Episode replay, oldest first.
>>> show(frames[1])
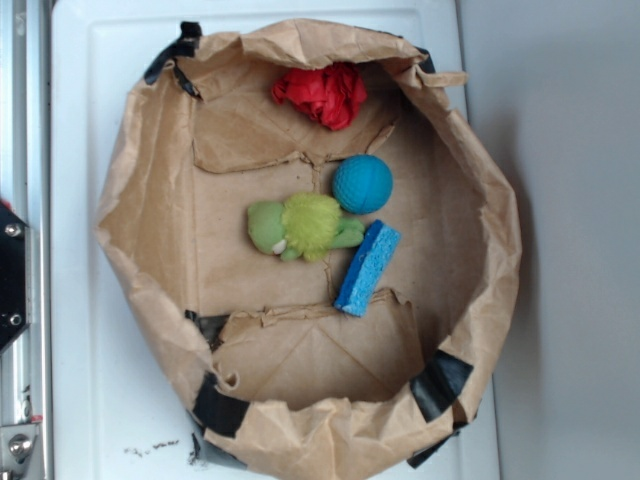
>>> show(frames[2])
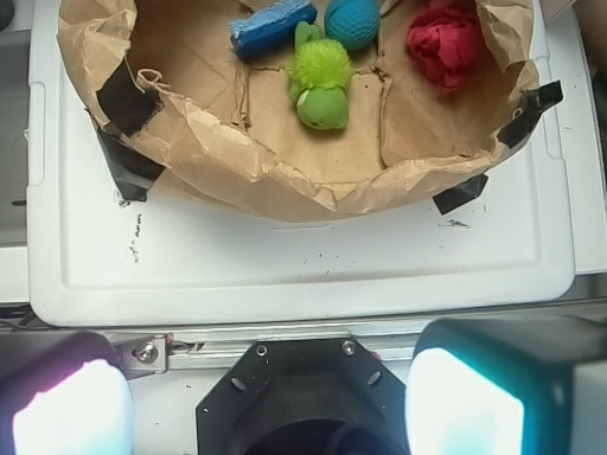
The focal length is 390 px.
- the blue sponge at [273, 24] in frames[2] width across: 2.8 centimeters.
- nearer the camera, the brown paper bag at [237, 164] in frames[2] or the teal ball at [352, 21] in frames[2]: The brown paper bag.
